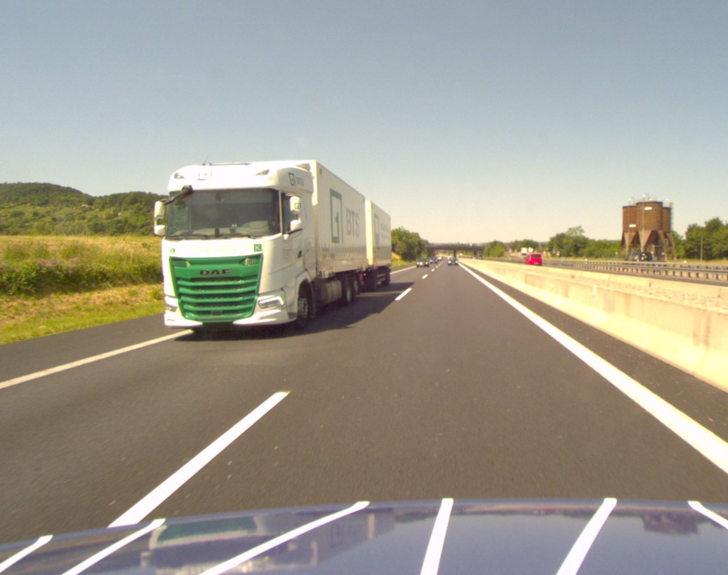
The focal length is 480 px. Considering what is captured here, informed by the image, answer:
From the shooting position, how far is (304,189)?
1135 centimetres

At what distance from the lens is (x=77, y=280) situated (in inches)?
797

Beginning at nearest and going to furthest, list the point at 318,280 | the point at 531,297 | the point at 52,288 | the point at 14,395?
the point at 14,395
the point at 318,280
the point at 531,297
the point at 52,288

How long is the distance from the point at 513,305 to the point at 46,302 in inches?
603

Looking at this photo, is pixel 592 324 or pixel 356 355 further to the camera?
pixel 592 324

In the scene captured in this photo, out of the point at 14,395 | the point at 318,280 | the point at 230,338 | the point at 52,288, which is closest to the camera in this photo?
the point at 14,395

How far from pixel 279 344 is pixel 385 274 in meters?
16.5

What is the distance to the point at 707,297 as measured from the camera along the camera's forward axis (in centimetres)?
924

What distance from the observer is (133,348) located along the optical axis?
35.1 ft

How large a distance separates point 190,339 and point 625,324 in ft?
29.0

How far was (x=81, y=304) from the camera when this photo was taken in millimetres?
19063

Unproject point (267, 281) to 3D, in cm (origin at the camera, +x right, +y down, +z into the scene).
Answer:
(-174, -14, 982)

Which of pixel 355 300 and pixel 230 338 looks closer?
pixel 230 338

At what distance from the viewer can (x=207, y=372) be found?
312 inches

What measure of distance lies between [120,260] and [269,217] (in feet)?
46.0

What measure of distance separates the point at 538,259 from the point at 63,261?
55509 mm

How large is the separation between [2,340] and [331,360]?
31.3ft

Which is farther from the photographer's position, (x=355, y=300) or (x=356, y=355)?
(x=355, y=300)

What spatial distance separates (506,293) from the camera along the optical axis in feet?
63.1

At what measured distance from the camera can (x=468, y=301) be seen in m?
16.8

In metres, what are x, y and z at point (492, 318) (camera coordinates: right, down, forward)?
(3.38, 0.80, 12.07)

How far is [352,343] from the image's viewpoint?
31.5 feet

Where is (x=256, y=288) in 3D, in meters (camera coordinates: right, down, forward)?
(-1.96, 0.00, 9.87)
